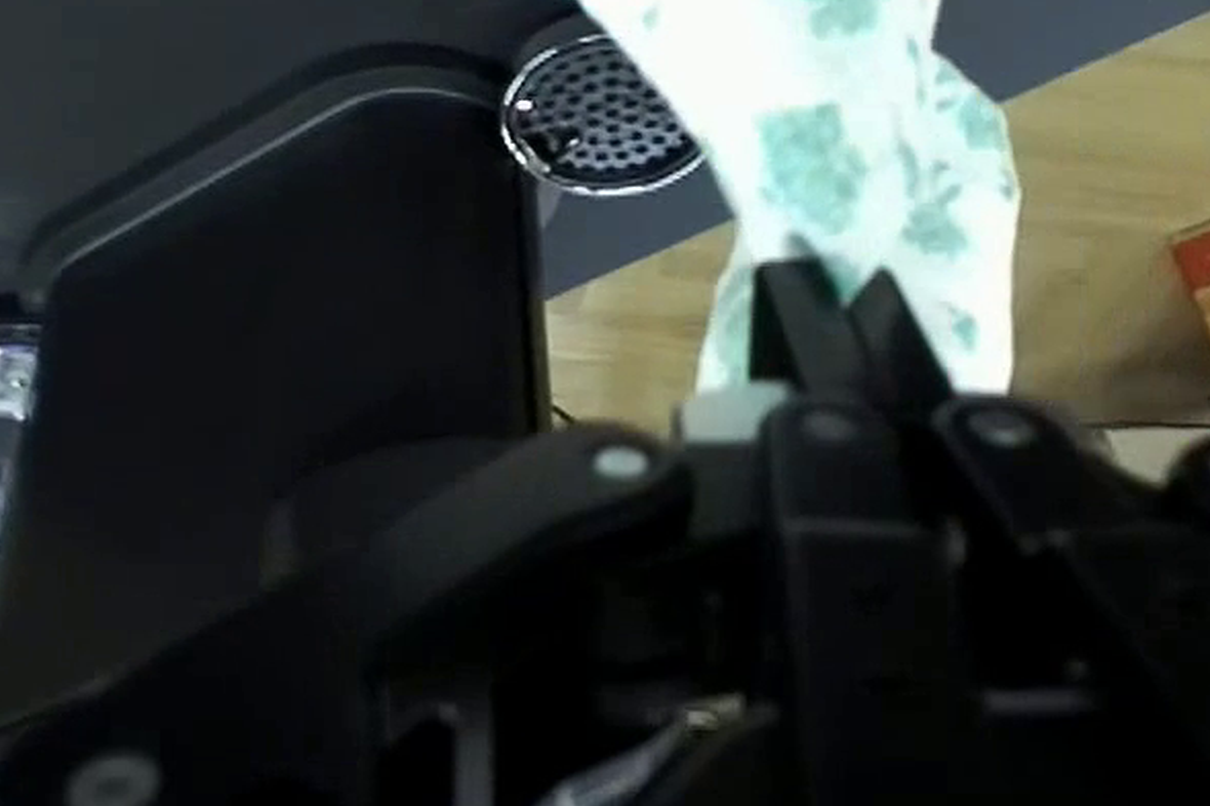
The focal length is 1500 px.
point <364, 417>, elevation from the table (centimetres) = 15.4
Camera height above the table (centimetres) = 46.4
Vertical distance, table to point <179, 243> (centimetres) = 3.5
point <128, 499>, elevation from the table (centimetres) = 14.9
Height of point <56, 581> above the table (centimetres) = 17.3
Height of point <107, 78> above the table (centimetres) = 0.0
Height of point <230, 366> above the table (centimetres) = 10.9
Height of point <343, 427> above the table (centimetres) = 15.6
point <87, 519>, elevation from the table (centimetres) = 15.1
